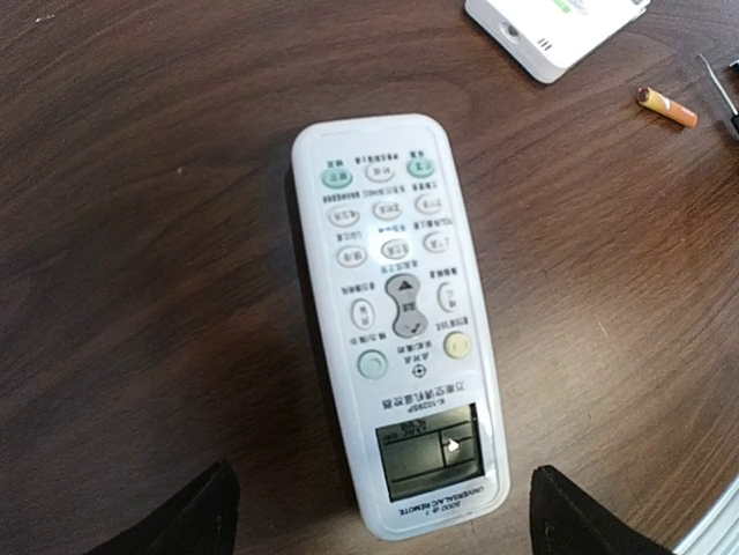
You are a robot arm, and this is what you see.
Q1. How far is point (337, 245) from where the picture was taken?
A) 216 mm B) 106 mm
A1. B

Q2. What is the depth value of point (663, 402)?
A) 298 mm B) 148 mm C) 600 mm D) 74 mm
A2. B

Q3. What's the distance from my viewpoint to the white button remote located at (398, 334)?
A) 215 mm B) 433 mm C) 107 mm
A3. C

Q4. Is point (326, 485) at less than 300 mm from the camera?
A) Yes B) No
A4. A

Q5. Estimate how far the white button remote located at (398, 334) lies from point (446, 335) in the physical scene.
A) 67 mm B) 14 mm C) 31 mm
A5. B

Q6. I want to know how far point (337, 245) is from point (326, 485).
A) 81 mm B) 171 mm
A6. A

